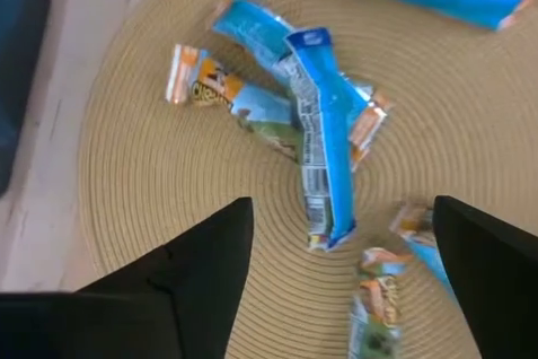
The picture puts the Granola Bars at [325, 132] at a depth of 20.6 cm.
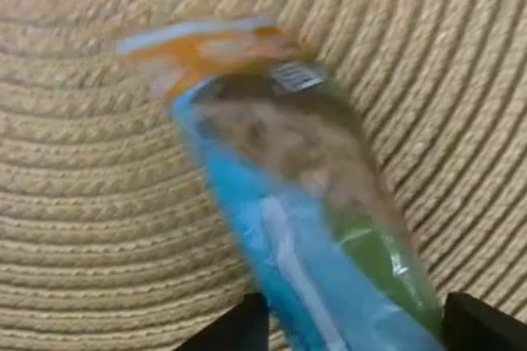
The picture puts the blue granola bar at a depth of 8.6 cm.
